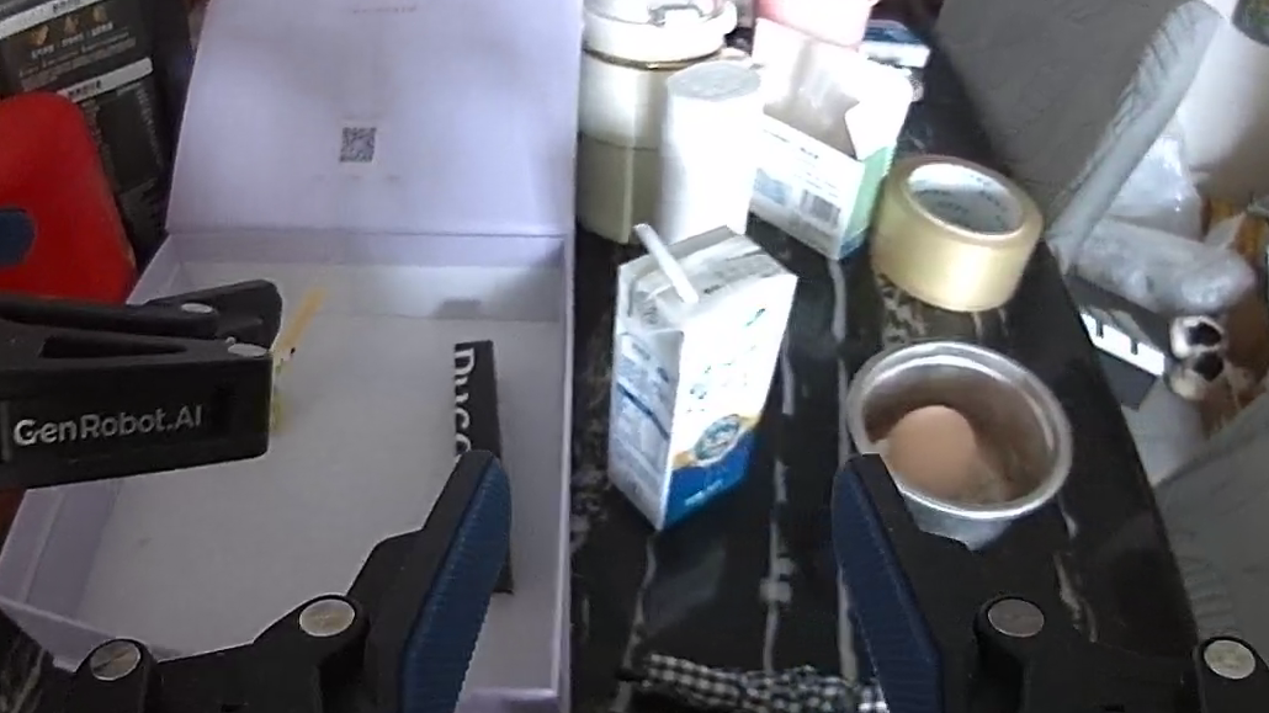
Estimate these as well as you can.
<question>With sorted(objs, key=lambda o: o.x), would the tape roll appear after or before a detection at the image's centre column?</question>
<answer>after</answer>
<question>Because of the tape roll, which side of the frame is the risky lane, right or left?</question>
<answer>right</answer>
